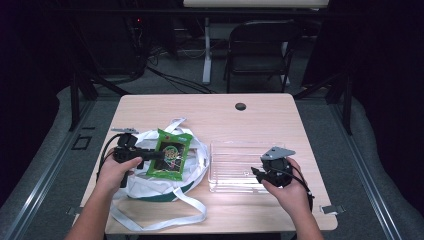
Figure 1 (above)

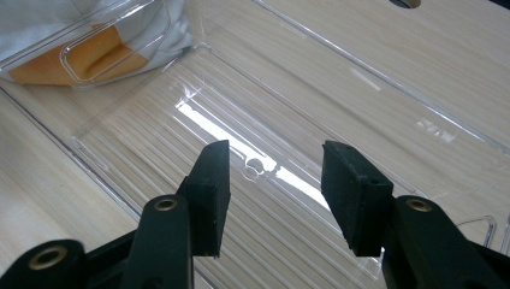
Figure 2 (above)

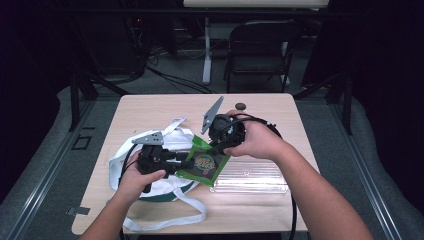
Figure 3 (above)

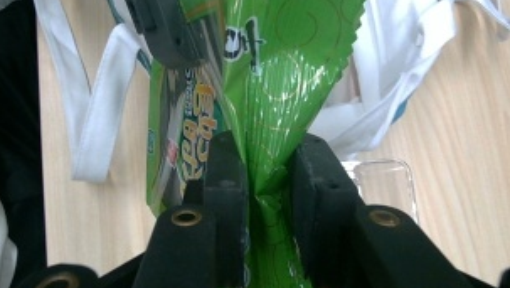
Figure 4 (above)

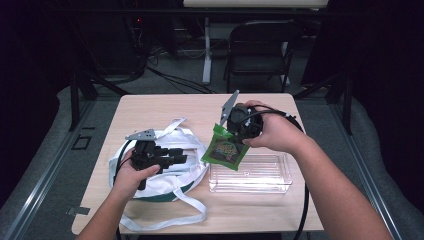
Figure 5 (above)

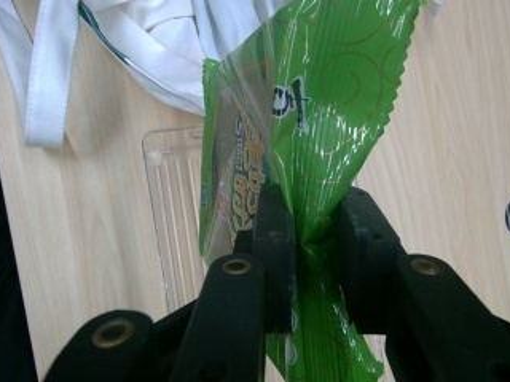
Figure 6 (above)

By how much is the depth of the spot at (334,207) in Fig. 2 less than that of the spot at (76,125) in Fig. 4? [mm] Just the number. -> 214
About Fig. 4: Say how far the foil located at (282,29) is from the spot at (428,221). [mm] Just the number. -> 311
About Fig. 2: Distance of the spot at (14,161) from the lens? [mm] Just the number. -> 194
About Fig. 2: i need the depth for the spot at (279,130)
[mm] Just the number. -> 229
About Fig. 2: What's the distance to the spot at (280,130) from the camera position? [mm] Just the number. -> 230
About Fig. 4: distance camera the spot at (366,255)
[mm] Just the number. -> 65
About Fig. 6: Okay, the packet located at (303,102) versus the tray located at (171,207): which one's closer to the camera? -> packet
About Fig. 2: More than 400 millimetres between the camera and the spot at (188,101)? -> no
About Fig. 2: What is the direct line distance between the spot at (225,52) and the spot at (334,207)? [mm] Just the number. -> 217
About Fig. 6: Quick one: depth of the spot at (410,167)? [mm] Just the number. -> 361
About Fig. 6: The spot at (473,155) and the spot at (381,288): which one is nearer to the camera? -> spot at (381,288)
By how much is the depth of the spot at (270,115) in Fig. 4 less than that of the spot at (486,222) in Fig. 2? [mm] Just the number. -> 123
